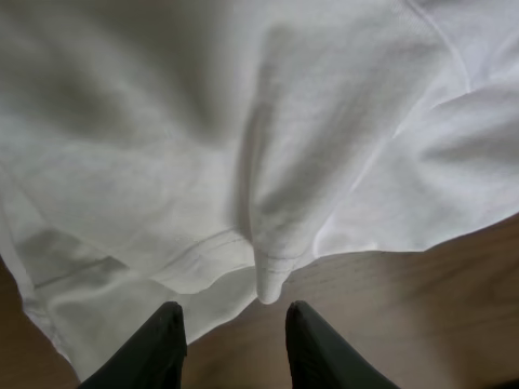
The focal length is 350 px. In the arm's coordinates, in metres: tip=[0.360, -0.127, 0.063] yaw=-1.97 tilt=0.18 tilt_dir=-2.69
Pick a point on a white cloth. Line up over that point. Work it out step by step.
White cloth: pixel (186, 145)
Going straight down, the gripper lands at: (211, 178)
Gap right in the picture: about -0.011 m
Gap up in the picture: about 0.017 m
Picture right, in the arm's axes = (cos(yaw), sin(yaw)) = (cos(-1.97), sin(-1.97)) = (-0.389, -0.921)
Picture up, in the arm's axes = (-sin(yaw), cos(yaw)) = (0.921, -0.389)
Move = gap right * picture right + gap up * picture up = -0.011 * (-0.389, -0.921) + 0.017 * (0.921, -0.389) = (0.020, 0.004) m
Goal = tip + move = (0.360, -0.127) + (0.020, 0.004) = (0.380, -0.123) m
Distance to move = sqrt(0.020^2 + 0.004^2) = 0.02040 m
Lined up already (within 0.02 m)? 0.02040 >= 0.02, so no
